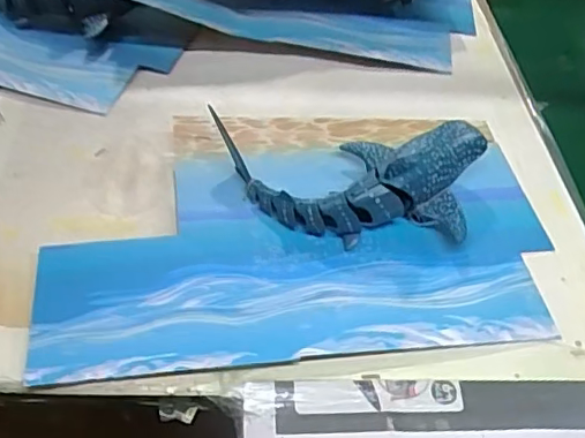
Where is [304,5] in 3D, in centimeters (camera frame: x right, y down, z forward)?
(1.5, -28.1, 84.4)

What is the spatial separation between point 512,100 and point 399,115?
0.481 ft

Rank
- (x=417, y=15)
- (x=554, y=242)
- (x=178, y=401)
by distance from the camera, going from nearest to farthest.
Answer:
1. (x=178, y=401)
2. (x=554, y=242)
3. (x=417, y=15)

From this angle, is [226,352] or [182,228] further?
[182,228]

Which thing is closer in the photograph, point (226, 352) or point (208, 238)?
point (226, 352)

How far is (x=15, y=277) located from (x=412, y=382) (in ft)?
1.121

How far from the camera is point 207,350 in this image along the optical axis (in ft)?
1.616

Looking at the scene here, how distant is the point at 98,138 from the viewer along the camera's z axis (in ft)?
2.252

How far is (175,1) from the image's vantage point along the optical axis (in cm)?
80.2

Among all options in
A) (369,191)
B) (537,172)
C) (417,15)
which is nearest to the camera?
(369,191)

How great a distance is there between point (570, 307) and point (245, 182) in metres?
0.308

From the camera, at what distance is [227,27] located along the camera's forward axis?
806 mm

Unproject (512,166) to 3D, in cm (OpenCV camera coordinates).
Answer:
(23.8, -5.7, 70.5)

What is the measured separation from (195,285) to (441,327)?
20.5cm

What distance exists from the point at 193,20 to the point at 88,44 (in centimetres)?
13.5

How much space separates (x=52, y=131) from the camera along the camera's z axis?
2.269 ft

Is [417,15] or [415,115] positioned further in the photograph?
[417,15]

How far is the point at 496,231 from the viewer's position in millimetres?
618

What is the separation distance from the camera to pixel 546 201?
0.662 m

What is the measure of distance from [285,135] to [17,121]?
30.2cm

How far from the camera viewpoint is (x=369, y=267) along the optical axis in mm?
564

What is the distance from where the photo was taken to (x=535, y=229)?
2.072 feet

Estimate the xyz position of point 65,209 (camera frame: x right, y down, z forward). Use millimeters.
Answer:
(-217, -9, 607)
